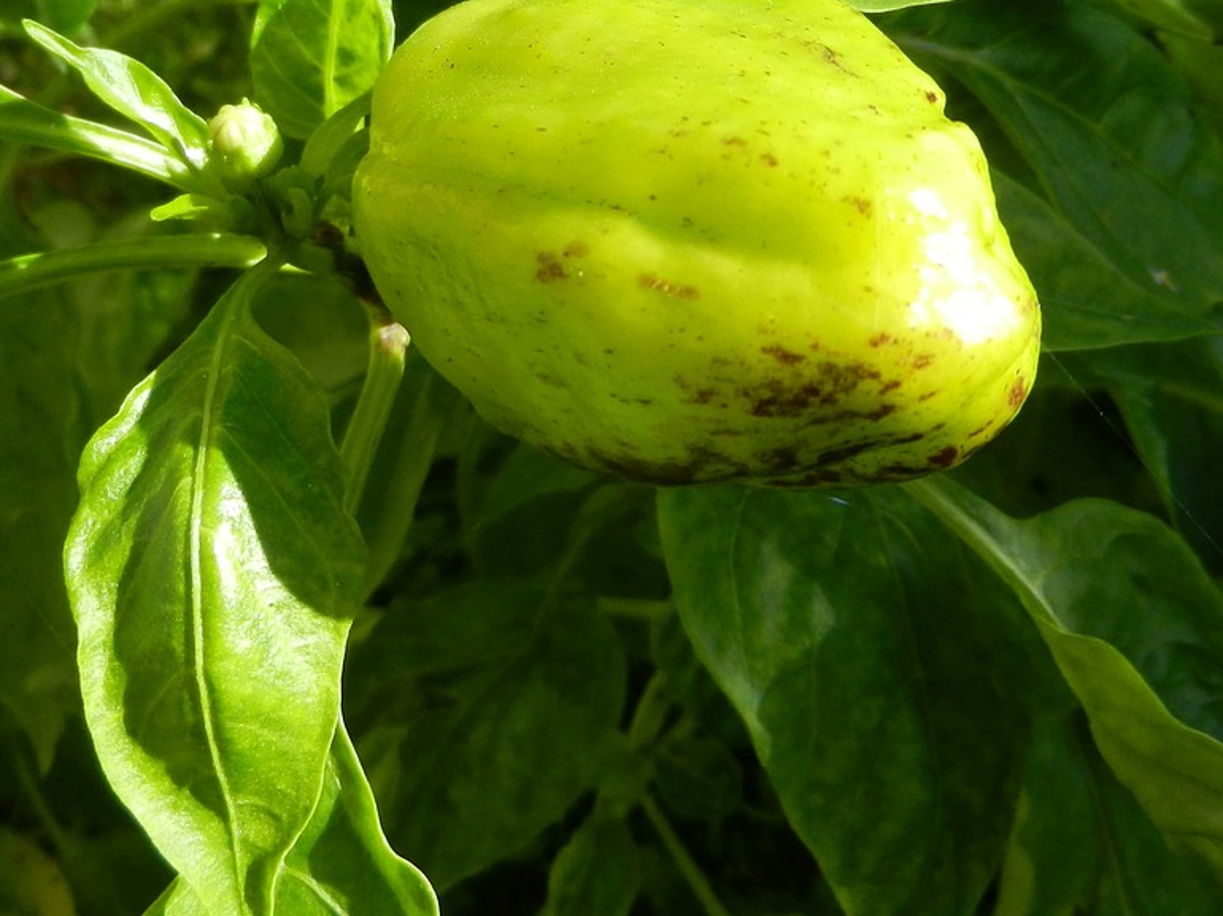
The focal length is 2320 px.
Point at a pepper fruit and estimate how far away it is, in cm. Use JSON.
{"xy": [694, 235], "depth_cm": 23.4}
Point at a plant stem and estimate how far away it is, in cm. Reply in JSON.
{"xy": [37, 275], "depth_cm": 31.0}
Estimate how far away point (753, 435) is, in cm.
23.8
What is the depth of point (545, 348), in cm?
24.3
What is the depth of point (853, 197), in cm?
23.2
